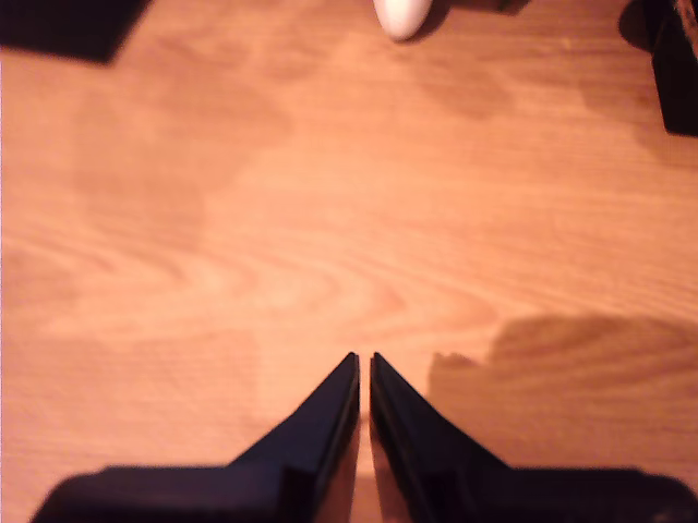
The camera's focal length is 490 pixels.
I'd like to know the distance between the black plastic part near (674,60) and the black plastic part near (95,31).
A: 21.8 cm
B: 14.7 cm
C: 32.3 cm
C
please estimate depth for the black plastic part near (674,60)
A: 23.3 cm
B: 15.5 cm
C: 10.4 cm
A
